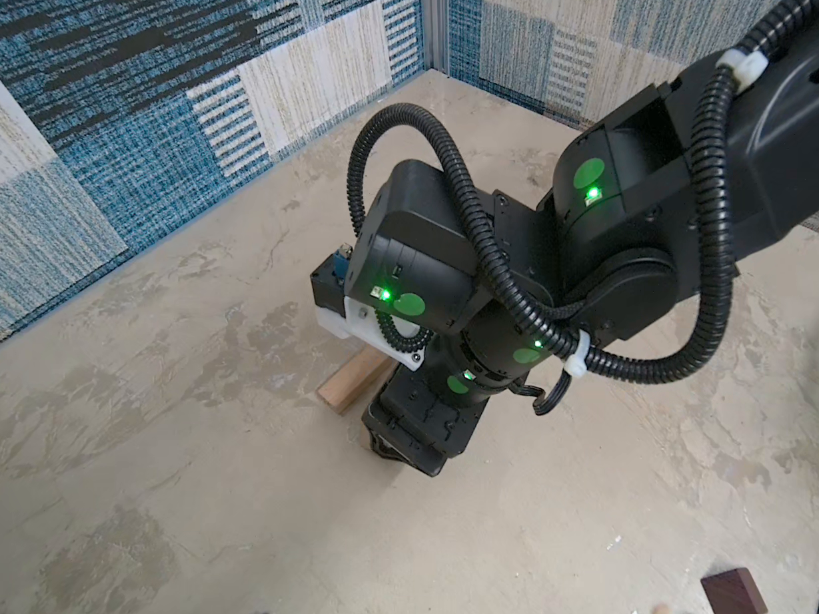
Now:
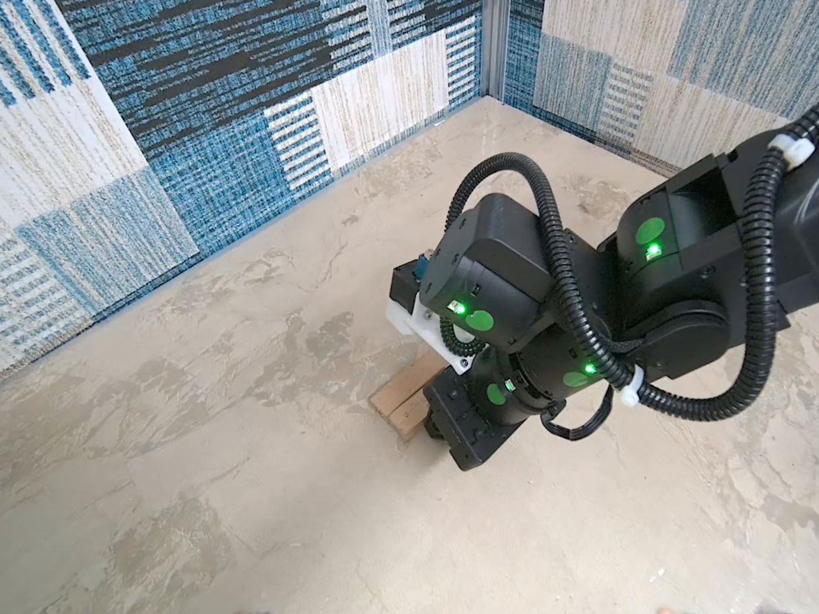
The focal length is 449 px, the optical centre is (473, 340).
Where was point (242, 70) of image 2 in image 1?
[156, 48]
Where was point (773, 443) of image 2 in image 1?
[723, 403]
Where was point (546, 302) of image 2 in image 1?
[477, 274]
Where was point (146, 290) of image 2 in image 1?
[71, 293]
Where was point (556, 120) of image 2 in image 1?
[503, 91]
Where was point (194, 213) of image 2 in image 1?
[117, 207]
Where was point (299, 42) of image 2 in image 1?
[219, 15]
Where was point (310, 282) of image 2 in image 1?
[249, 273]
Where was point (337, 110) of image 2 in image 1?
[269, 89]
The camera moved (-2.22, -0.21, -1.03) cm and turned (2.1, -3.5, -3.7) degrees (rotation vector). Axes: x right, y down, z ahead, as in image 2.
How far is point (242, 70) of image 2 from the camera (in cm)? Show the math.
Same point in image 1: (156, 48)
Lens distortion: small, but non-square pixels can throw off triangulation
Depth by eye ≈ 50.3 cm
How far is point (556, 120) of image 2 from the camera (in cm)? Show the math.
Same point in image 1: (503, 91)
Lens distortion: small, but non-square pixels can throw off triangulation
Depth by eye ≈ 79.2 cm
